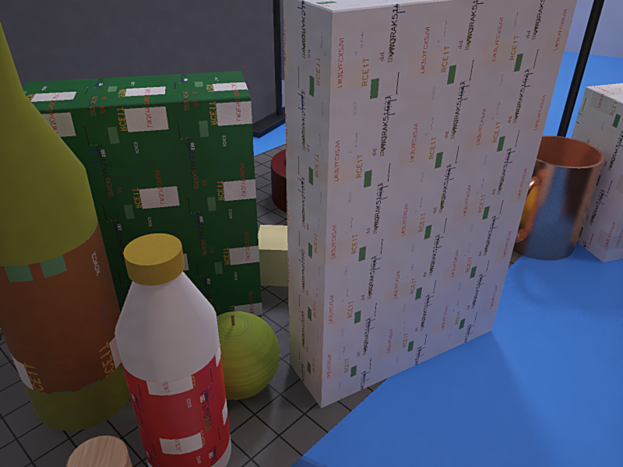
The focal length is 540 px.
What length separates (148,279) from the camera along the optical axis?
27.8 centimetres

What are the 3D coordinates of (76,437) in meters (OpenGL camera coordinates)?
(-0.170, -0.148, -0.390)

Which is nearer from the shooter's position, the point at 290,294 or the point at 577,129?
the point at 290,294

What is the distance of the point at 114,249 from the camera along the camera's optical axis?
432mm

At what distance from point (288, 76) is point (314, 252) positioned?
0.363ft

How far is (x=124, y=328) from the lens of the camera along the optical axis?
29.6 centimetres

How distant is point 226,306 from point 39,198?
8.60 inches

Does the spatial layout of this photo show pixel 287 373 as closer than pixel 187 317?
No

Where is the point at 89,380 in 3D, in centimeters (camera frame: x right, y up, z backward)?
(-15.5, -10.2, -37.6)

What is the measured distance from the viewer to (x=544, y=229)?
1.842 feet

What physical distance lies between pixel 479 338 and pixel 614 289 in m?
0.169

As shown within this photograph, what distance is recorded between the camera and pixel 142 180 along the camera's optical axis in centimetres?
40.6

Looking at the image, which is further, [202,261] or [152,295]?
[202,261]

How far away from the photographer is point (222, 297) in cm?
48.1

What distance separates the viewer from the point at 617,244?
0.568 metres

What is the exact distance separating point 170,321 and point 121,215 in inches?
6.26

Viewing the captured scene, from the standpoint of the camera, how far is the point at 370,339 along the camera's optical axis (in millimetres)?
402

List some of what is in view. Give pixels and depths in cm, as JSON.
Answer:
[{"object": "mug", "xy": [557, 198], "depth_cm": 54.0}, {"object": "bottle", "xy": [172, 359], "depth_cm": 29.3}]
